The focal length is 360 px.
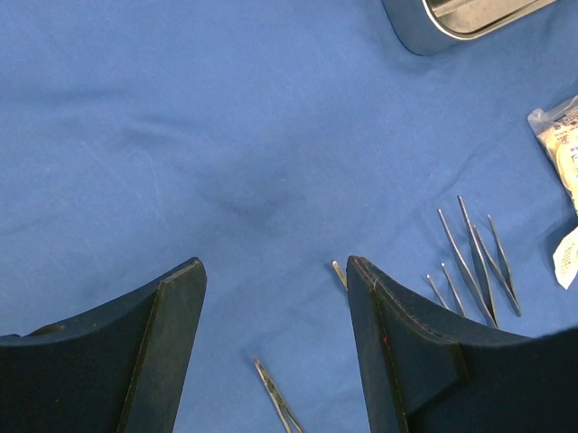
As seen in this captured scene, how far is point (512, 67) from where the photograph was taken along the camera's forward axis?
289 mm

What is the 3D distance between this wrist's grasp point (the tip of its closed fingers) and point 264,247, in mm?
92

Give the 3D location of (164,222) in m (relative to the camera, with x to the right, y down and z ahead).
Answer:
(-0.081, 0.001, 0.225)

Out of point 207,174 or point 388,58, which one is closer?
point 207,174

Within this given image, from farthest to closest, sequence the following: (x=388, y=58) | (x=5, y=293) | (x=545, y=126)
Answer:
(x=545, y=126) → (x=388, y=58) → (x=5, y=293)

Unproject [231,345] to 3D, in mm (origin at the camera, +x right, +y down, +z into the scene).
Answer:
(-41, 83, 236)

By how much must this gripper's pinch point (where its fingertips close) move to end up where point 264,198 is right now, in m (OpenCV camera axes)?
(-0.012, -0.034, 0.091)

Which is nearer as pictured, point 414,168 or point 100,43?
point 100,43

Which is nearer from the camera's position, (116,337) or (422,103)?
(116,337)

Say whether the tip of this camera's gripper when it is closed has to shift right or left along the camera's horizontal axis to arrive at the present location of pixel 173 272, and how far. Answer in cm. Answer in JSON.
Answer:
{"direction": "left", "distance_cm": 3.3}

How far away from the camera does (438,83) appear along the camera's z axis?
27.2 cm

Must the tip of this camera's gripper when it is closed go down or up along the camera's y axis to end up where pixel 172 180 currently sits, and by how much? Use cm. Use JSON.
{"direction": "up", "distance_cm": 4.4}

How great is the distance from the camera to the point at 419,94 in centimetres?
26.8

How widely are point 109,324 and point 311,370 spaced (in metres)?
0.198

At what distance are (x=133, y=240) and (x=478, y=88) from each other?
0.925 feet

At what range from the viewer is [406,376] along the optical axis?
75 mm

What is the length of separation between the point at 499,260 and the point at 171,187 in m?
0.260

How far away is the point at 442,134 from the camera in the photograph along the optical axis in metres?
0.273

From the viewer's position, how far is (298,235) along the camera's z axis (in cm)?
24.6

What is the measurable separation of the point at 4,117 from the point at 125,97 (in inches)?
2.65

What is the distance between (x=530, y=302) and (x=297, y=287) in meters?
0.210

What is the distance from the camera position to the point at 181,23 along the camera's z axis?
225 mm

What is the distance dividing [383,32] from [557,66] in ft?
0.541

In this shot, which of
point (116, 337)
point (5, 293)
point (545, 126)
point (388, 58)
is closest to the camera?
point (116, 337)

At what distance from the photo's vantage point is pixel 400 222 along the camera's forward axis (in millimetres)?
265

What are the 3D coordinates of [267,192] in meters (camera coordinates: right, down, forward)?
(-0.017, -0.019, 0.241)

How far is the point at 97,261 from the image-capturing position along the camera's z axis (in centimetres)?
21.6
